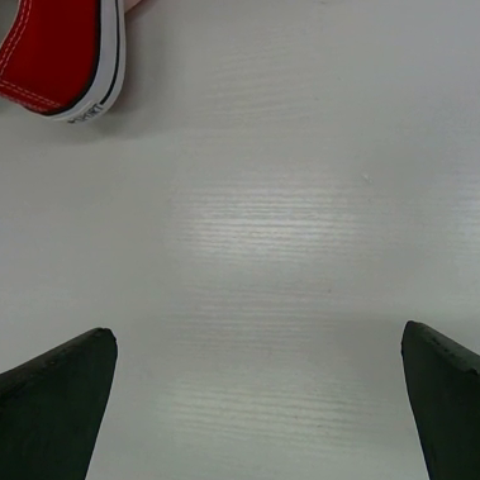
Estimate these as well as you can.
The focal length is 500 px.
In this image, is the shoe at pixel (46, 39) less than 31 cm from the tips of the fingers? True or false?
True.

